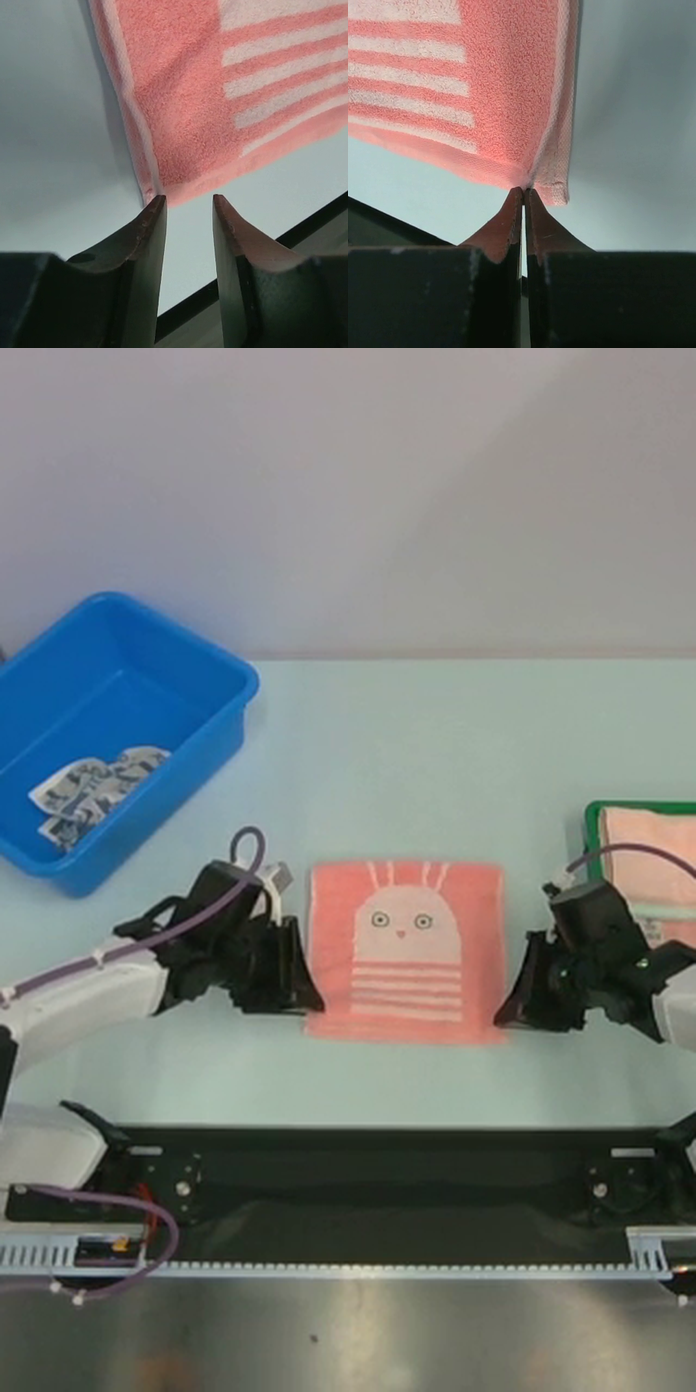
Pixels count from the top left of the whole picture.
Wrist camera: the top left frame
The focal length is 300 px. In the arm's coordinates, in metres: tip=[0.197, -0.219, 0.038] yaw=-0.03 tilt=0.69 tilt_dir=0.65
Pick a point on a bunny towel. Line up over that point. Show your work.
Bunny towel: at (174, 95)
Where the gripper would land: (161, 176)
Gap right in the image ≈ 0.009 m
Gap up in the image ≈ 0.045 m
Image right, in the arm's axes = (cos(yaw), sin(yaw)) = (cos(-0.03), sin(-0.03)) = (1.000, -0.030)
Image up, in the arm's axes = (-sin(yaw), cos(yaw)) = (0.030, 1.000)
Move = gap right × image right + gap up × image up = 0.009 × (1.000, -0.030) + 0.045 × (0.030, 1.000) = (0.010, 0.045) m
New position = tip + move = (0.197, -0.219) + (0.010, 0.045) = (0.207, -0.174) m
Length of the move = √(0.010² + 0.045²) = 0.046 m
Lined up already (within 0.02 m)? 0.046 ≥ 0.02, so no
